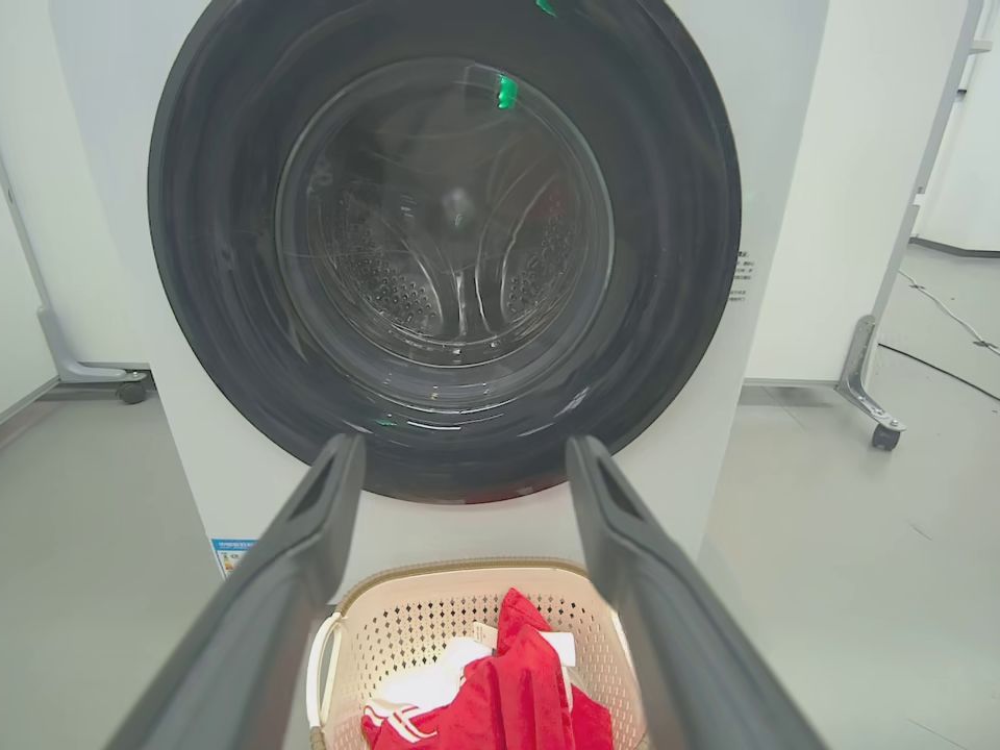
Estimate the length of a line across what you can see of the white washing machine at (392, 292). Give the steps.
Actual size ≈ 55.1 cm
Edges: (138, 292), (760, 292)
Size in pixels = 760 - 138 = 622 px
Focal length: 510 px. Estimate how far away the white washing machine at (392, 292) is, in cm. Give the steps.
Depth = focal length · actual size / size in pixels = 510 · 55.1 / 622 = 45.2 cm
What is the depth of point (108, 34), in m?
0.36
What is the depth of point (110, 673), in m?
0.54
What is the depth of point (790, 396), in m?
1.18
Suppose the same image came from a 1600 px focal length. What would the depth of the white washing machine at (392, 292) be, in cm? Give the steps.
Depth = focal length · actual size / size in pixels = 1600 · 55.1 / 622 = 141.7 cm
